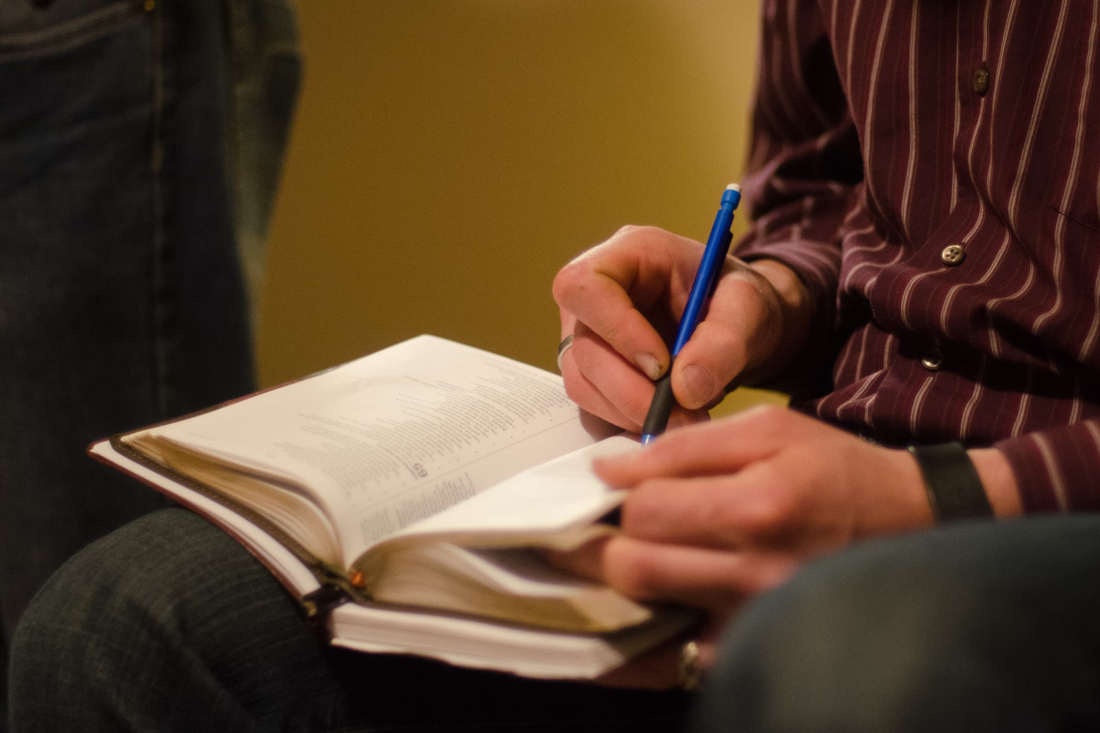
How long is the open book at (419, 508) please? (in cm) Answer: 27.2
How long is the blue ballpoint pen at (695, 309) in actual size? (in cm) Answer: 13.9
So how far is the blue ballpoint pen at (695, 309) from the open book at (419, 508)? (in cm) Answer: 17.2
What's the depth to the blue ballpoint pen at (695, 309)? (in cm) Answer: 62.7
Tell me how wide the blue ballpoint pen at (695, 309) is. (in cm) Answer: 0.9
